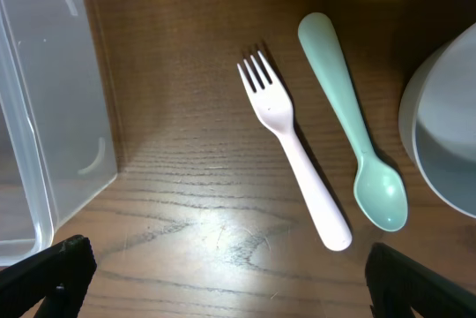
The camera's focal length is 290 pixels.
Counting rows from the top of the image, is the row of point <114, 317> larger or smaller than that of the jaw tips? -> larger
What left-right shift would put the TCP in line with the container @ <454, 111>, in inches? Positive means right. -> 6.0
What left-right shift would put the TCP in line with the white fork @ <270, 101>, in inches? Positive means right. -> 1.2
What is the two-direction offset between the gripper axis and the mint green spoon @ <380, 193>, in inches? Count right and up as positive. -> [4.3, -1.4]
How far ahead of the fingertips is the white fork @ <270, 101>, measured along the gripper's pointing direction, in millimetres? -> 127
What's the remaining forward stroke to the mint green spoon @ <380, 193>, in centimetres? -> 10.4
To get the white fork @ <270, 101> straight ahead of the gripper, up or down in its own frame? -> up
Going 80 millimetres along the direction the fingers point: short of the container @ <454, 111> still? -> yes
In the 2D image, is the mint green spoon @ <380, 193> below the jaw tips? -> no
